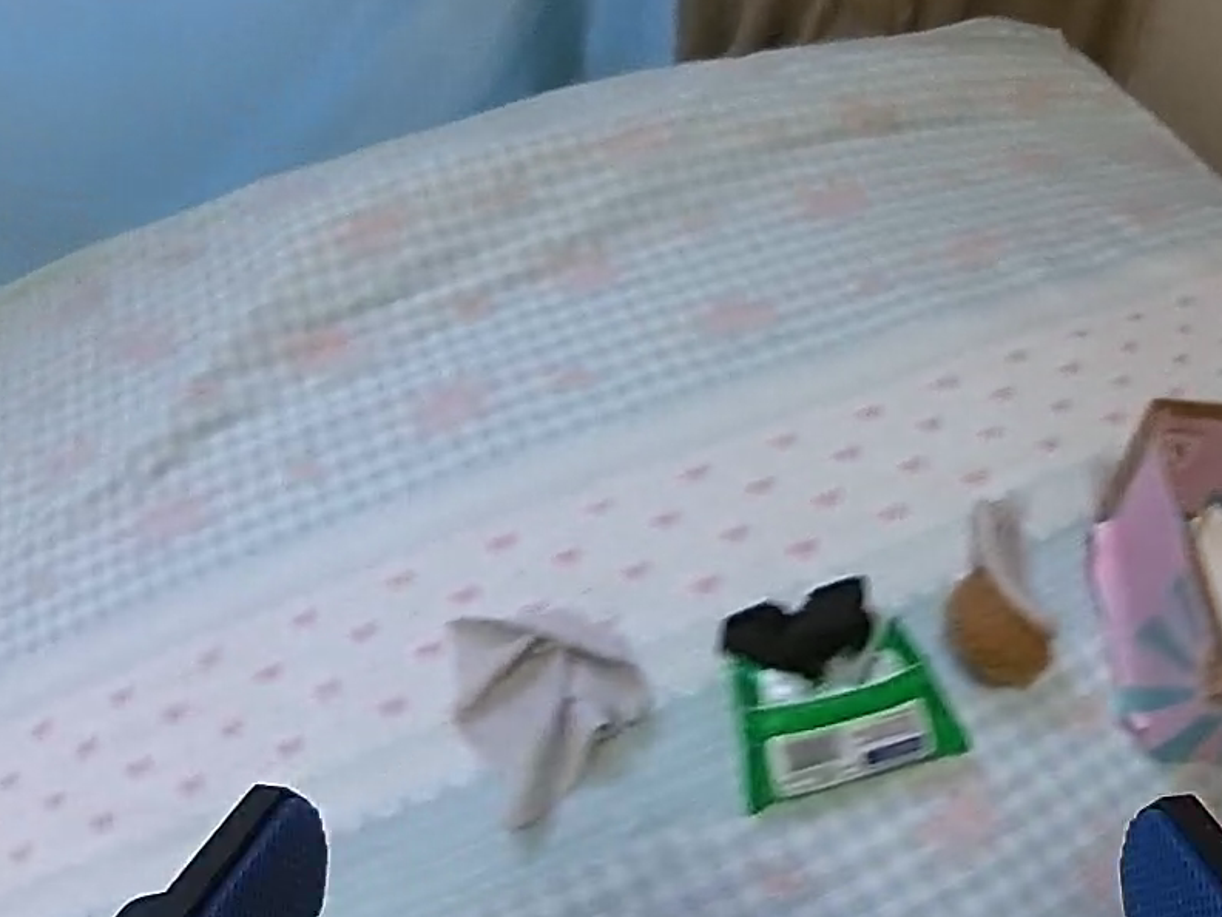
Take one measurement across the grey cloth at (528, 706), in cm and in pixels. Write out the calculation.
Actual size ~ 9.5 cm
Opposite edges: (465, 738), (631, 656)
Size in the image = sqrt((631 - 465)**2 + (738 - 656)**2) = 185 px
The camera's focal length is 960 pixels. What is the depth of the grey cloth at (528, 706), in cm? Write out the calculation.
Distance = focal length * actual size / size in the image = 960 * 9.5 / 185 = 49.3 cm
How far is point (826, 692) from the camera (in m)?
0.458
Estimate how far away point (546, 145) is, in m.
0.679
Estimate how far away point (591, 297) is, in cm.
63.6
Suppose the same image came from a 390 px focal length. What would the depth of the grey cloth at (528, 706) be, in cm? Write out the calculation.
Distance = focal length * actual size / size in the image = 390 * 9.5 / 185 = 20.0 cm
